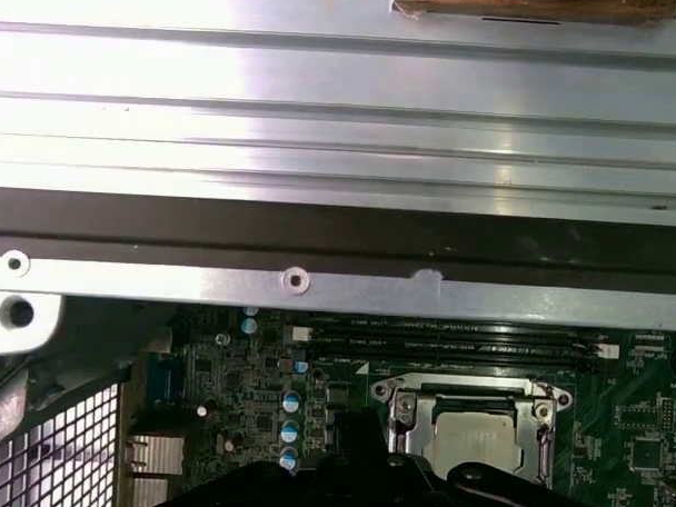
| pixel (x=450, y=37)/pixel (x=111, y=222) farther from lens | pixel (x=450, y=37) |
| d(pixel (x=656, y=480), pixel (x=249, y=278)) | 25.8 cm |
| pixel (x=656, y=480) observed depth | 22.6 cm |
| dist pixel (x=111, y=222) to pixel (x=460, y=350) | 18.8 cm |
| far object pixel (x=433, y=276) vs pixel (x=178, y=57) | pixel (x=178, y=57) |
| pixel (x=460, y=350) depth value | 22.5 cm |
| pixel (x=249, y=278) range from camera | 7.7 cm |
